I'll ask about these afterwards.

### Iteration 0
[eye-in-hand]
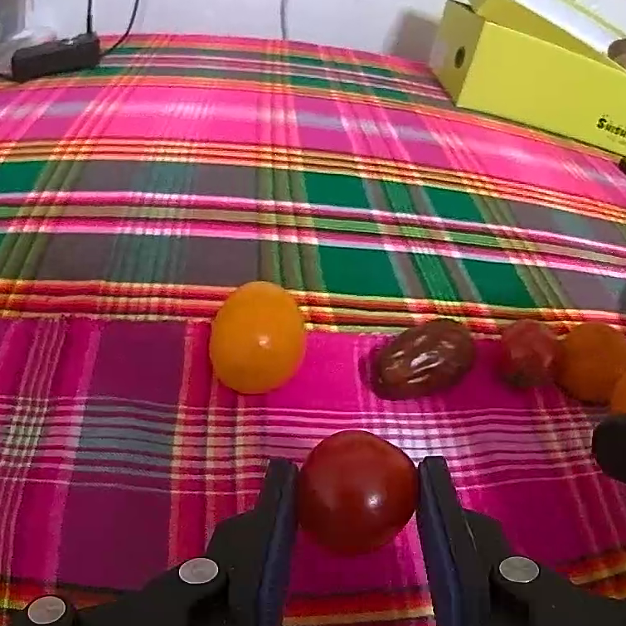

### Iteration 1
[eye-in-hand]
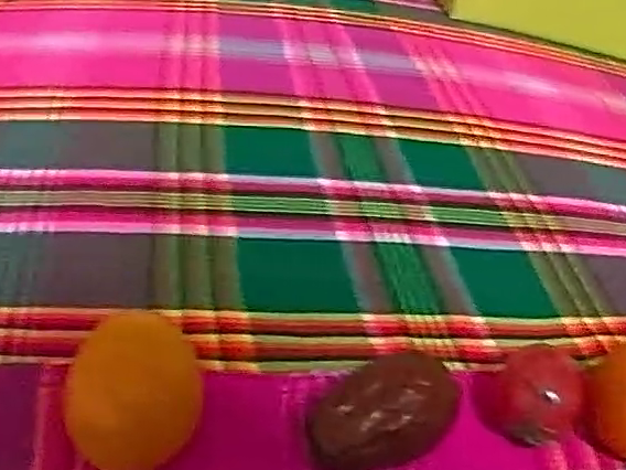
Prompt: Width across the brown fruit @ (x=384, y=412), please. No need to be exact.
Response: 1 inch or so.

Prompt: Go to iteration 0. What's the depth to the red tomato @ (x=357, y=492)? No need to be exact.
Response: Close to 4 inches.

